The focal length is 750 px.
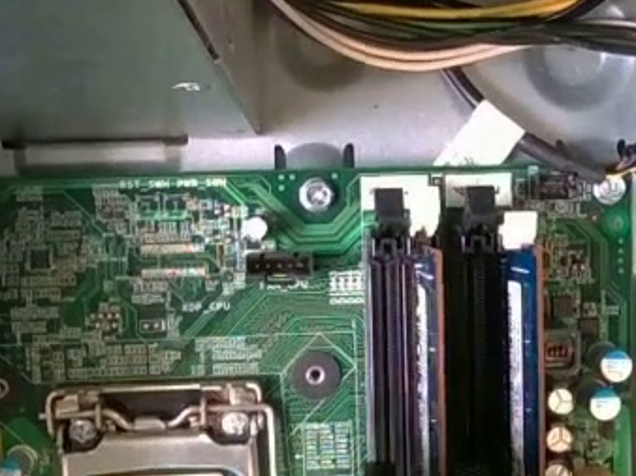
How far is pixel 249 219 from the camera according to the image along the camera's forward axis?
6.97 inches

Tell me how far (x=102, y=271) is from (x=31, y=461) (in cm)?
4.8

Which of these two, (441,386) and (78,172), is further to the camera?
(78,172)

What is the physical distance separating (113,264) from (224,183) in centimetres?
3.2

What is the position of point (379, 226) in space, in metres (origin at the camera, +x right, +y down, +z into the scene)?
(0.014, -0.002, 0.166)

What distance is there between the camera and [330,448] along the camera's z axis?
0.596ft

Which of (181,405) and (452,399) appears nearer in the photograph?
(452,399)

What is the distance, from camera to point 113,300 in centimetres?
17.9

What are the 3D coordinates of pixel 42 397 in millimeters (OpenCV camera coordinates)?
(-66, 38, 180)

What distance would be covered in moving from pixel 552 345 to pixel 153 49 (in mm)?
126

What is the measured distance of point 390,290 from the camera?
16.2 cm

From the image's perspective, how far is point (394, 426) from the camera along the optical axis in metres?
0.159

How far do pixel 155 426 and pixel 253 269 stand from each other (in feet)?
0.144

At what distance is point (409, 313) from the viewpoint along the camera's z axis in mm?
160

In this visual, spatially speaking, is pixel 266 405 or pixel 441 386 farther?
pixel 266 405

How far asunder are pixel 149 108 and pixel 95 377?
0.076 metres

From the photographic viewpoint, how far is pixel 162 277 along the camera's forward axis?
0.180m

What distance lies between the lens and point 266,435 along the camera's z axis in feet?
0.590

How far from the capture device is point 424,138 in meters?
0.188

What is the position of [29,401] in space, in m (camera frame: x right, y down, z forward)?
(-0.069, 0.039, 0.180)

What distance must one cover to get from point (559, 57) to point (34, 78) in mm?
137
